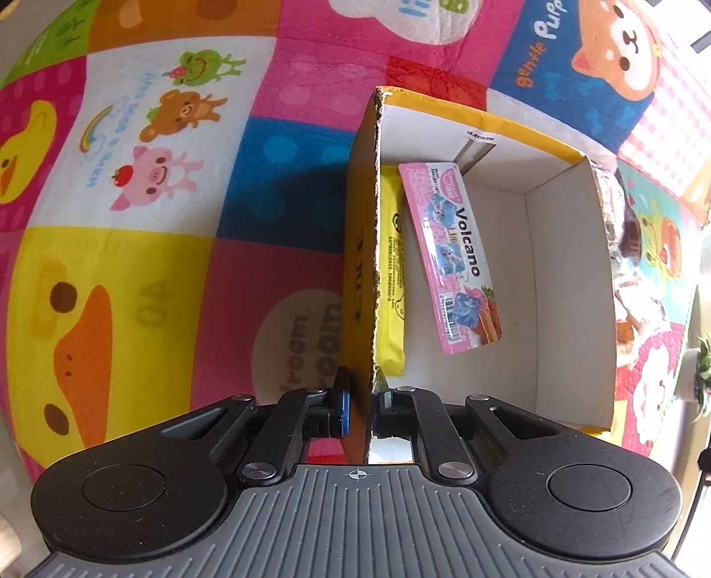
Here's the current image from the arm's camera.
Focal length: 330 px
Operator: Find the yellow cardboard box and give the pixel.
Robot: (573, 284)
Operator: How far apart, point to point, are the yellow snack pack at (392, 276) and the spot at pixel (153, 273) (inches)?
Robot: 5.9 in
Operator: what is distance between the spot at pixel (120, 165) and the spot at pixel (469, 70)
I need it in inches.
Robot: 12.1 in
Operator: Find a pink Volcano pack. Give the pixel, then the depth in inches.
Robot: (453, 257), 7.8 in
